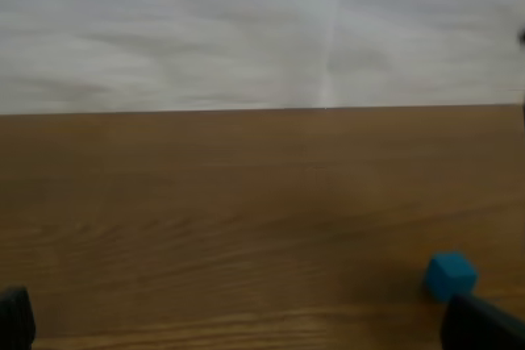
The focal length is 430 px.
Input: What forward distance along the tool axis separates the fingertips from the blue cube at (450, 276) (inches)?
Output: 7.7 inches
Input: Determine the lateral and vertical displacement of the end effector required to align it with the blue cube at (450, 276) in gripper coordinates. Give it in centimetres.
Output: right: 15.8 centimetres, down: 15.5 centimetres
